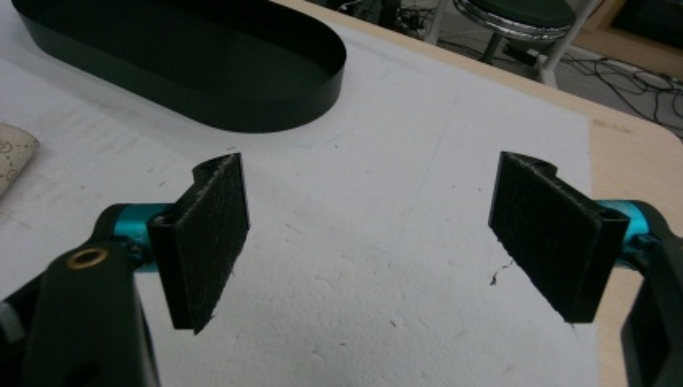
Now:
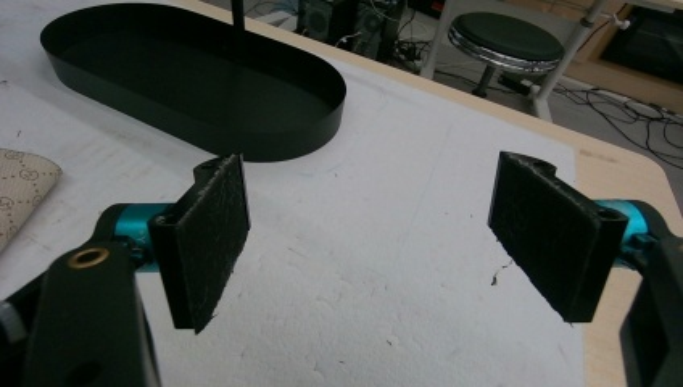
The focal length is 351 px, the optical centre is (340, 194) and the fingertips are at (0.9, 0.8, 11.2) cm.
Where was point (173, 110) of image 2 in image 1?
[159, 76]
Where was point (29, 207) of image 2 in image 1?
[4, 181]
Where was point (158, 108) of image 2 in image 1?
[143, 75]
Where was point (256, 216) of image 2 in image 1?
[251, 191]
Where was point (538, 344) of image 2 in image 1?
[550, 324]
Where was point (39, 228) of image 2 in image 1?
[16, 204]
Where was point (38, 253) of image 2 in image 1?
[16, 230]
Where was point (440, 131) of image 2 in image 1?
[446, 99]
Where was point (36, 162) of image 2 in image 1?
[9, 133]
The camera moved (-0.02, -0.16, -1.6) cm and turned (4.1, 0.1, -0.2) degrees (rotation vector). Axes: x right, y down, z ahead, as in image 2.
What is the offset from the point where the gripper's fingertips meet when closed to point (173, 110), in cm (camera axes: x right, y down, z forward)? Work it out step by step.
Match in image 1: (159, 76)
Lens distortion: small, but there's too little parallax to triangulate reliably
Depth by eye ~ 26.9 cm
Right of the camera = (x - centre x) * depth / focal length = (173 - 340) * 26.9 / 351 = -12.8 cm
Down from the camera = (y - centre y) * depth / focal length = (110 - 194) * 26.9 / 351 = -6.4 cm
Offset = (right, down, depth) - fingertips = (-12.8, -6.4, 26.9) - (0.9, 0.8, 11.2) = (-13.7, -7.2, 15.7) cm
Would the fingertips close on that exact spot? no
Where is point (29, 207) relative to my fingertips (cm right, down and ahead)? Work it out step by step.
Match in image 1: (4, 181)
Lens distortion: small
Without the rotation = (4, 181) rotated by (-4.1, -0.1, 0.2) degrees = (3, 205)
Parallax in x = 3 - 29 = -26 px
Pixels from centre = 3 - 340 = -337 px
Depth = (focal length * move right - pixels from centre * move ahead) / parallax = (351 * (-0.02) - (-337) * (-1.6)) / (-26) = (-7.02 - 539.2) / (-26) = -546.22 / (-26) = 21.0 cm
Right of the camera ~ -18.8 cm
Down from the camera ~ 0.8 cm
Offset = (right, down, depth) - fingertips = (-18.8, 0.8, 21.0) - (0.9, 0.8, 11.2) = (-19.7, 0.0, 9.8) cm
Would the fingertips close on that exact spot? no
